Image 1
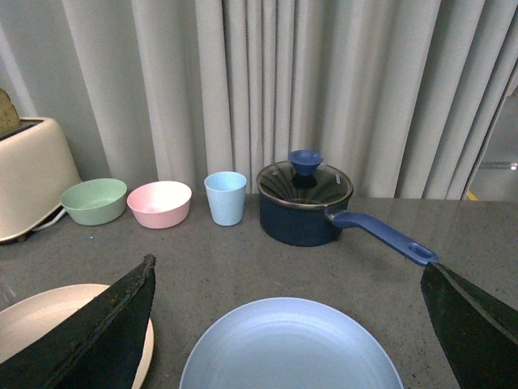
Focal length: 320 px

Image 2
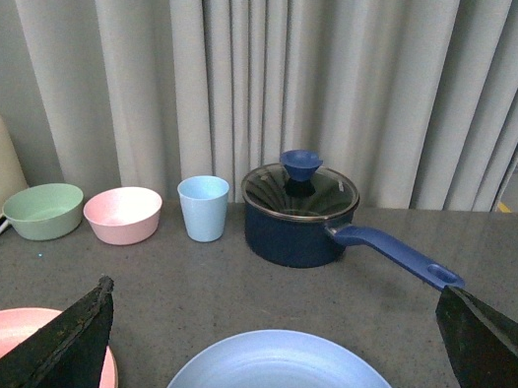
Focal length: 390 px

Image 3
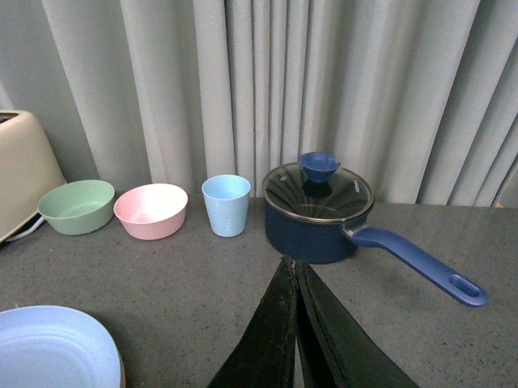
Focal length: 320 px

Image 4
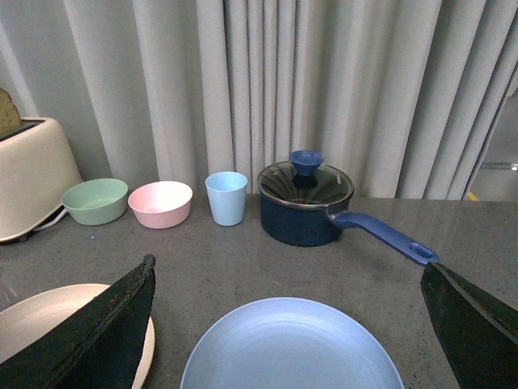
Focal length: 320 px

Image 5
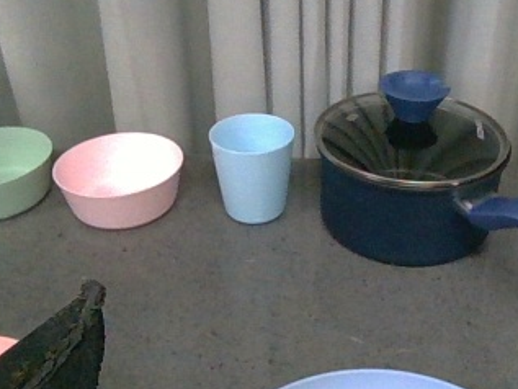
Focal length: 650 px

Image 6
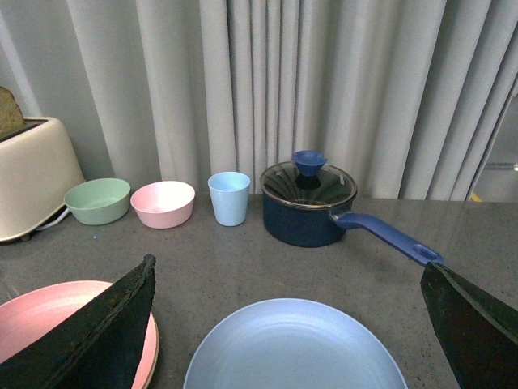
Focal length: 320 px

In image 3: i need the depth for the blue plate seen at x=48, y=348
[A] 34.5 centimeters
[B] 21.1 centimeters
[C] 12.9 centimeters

A

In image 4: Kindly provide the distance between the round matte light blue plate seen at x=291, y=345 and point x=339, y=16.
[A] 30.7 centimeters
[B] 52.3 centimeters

B

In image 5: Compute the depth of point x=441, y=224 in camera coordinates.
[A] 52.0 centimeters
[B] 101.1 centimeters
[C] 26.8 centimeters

A

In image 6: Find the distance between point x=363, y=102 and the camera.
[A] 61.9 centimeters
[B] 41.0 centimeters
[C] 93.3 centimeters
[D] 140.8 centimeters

A

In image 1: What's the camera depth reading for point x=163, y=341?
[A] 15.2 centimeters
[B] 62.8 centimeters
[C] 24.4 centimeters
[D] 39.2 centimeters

D

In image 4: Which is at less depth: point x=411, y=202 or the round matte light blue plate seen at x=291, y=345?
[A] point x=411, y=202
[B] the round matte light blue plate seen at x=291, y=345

B

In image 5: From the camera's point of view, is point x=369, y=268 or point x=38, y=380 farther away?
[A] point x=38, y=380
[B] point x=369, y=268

B

